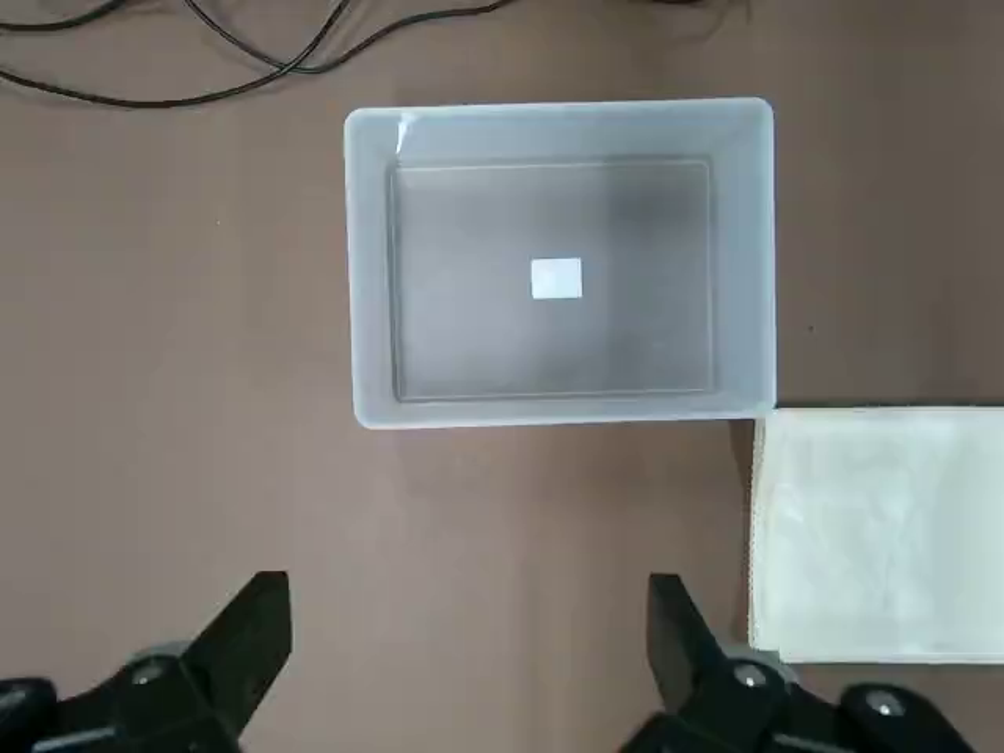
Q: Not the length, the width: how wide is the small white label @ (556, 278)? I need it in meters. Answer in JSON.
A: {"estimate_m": 0.046}
